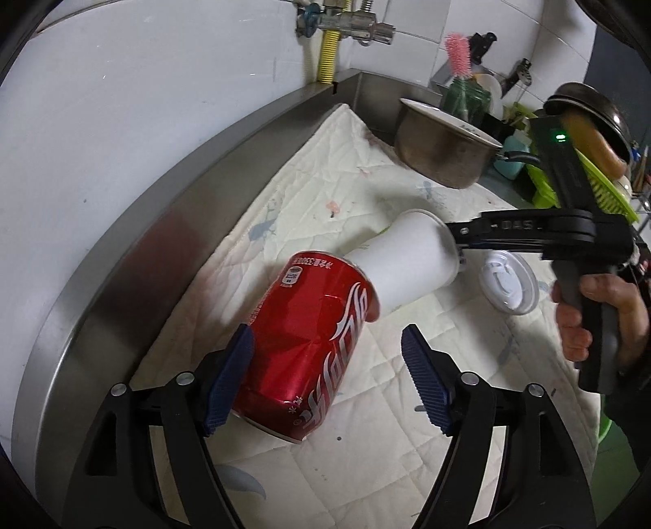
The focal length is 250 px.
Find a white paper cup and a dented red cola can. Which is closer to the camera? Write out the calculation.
White paper cup: pixel (407, 265), depth ≈ 17.2 cm
Dented red cola can: pixel (301, 346), depth ≈ 11.8 cm
Depths: 11.8 < 17.2
Closer: dented red cola can
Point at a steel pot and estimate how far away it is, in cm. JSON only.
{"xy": [443, 150], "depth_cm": 30.4}
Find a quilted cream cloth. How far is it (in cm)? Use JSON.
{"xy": [366, 467], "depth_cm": 12.8}
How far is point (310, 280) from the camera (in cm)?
14.1
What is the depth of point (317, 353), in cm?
11.9
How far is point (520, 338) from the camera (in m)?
0.20
